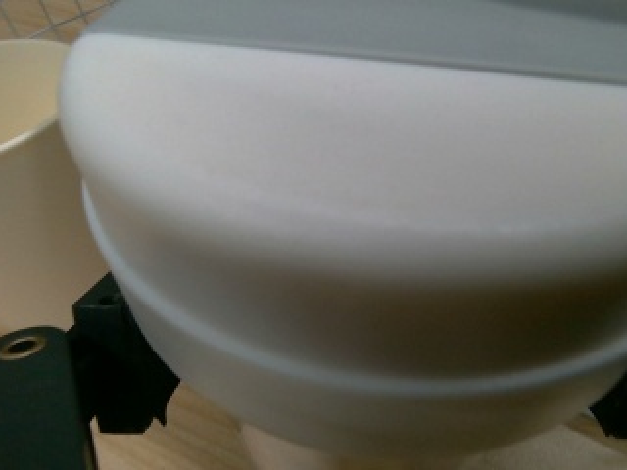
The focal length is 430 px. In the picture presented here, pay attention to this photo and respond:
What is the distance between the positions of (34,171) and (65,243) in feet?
0.108

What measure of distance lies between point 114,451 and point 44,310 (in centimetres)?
6.1

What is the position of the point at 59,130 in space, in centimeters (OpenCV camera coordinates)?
(-7.6, -3.1, 12.9)

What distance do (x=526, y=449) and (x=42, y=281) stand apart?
0.182 metres

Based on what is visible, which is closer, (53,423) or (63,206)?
(53,423)

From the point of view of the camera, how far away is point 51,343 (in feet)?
0.223

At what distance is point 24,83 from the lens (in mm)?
170

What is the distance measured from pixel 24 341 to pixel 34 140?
78 millimetres

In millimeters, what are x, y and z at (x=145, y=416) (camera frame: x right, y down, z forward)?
(-31, 34, 80)

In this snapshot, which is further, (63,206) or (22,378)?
(63,206)

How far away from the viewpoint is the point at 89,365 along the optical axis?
75 millimetres

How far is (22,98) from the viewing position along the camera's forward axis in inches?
6.79

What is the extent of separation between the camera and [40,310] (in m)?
0.169

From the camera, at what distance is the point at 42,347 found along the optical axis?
6.7 centimetres

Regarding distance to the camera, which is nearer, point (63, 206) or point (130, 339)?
point (130, 339)

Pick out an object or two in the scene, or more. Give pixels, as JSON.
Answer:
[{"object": "white bowl-shaped container", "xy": [404, 243]}]

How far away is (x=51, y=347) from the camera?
6.7 centimetres

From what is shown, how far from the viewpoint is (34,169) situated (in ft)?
0.422
